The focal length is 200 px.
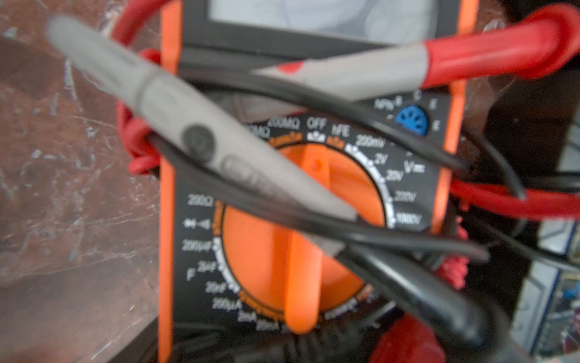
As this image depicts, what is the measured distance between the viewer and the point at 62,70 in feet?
0.298

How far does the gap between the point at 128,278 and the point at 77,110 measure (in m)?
0.078

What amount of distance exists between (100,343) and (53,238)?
55 millimetres

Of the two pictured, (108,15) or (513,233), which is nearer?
(513,233)

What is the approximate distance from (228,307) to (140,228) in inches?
2.90

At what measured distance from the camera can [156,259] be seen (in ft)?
0.329

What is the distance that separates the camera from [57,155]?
0.094m

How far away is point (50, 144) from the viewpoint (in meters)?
0.094

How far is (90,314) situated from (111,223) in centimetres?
4.6

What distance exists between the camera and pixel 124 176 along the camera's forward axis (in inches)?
3.78

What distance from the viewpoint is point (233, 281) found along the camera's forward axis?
0.051 m

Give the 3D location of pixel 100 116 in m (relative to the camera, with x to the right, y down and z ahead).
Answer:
(-0.086, -0.028, 0.093)

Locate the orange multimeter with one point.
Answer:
[322,174]

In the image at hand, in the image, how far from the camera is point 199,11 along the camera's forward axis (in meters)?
0.049

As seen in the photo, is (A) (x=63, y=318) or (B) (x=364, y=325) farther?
(A) (x=63, y=318)

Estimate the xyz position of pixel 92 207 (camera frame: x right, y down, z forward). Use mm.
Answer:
(-94, 12, 97)

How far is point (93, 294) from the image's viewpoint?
3.98 inches
